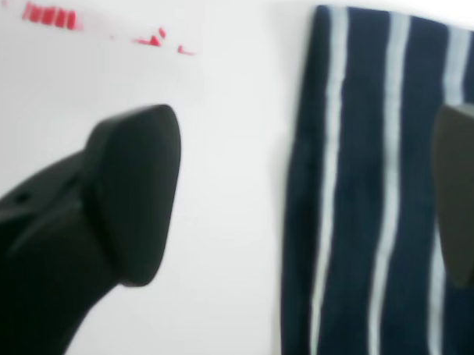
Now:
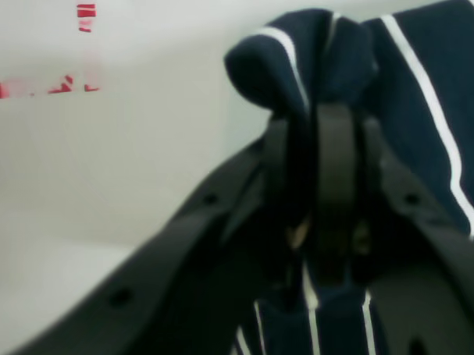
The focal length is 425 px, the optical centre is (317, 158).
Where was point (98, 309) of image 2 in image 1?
on the gripper
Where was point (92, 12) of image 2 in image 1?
out of view
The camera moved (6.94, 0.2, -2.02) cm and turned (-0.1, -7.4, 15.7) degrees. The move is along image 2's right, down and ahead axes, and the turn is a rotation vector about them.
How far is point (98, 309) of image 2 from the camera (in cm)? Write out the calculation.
In image 1: it moves with the camera, so can't triangulate
Estimated depth ≈ 6.0 cm
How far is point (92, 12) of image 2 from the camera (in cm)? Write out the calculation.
In image 1: out of view, so can't triangulate
Estimated depth ≈ 21.3 cm
